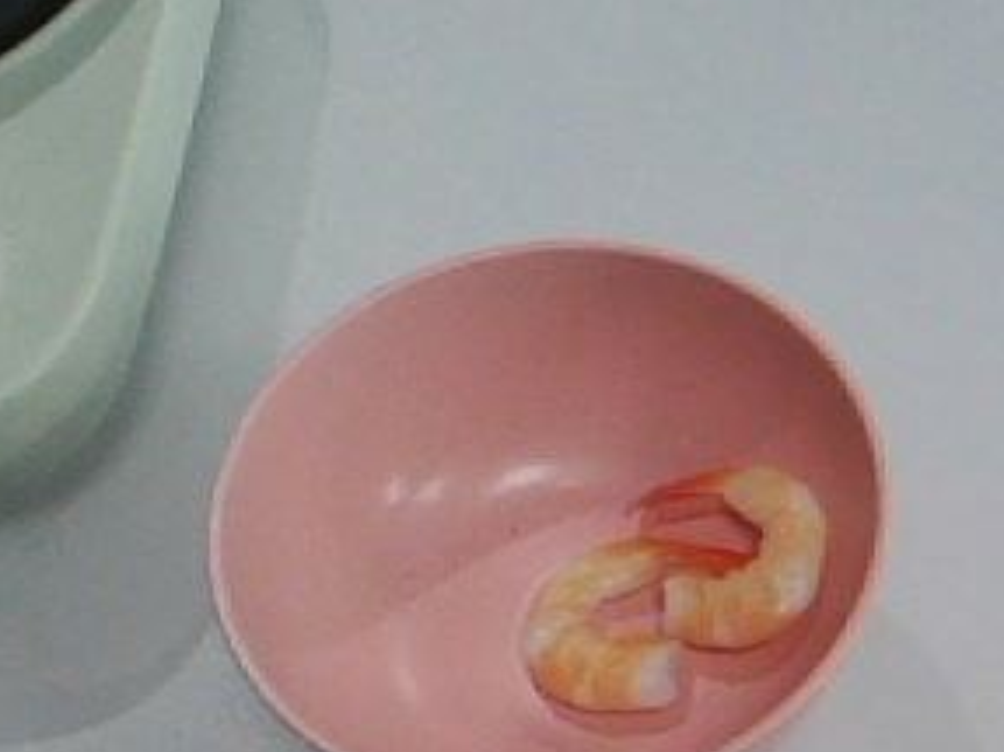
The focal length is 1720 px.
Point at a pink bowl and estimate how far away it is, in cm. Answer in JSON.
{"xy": [467, 435], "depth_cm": 38.6}
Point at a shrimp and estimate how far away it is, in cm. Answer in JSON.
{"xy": [722, 610], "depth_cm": 36.5}
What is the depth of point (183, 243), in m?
0.46
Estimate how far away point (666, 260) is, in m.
0.37
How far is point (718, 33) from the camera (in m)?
0.49
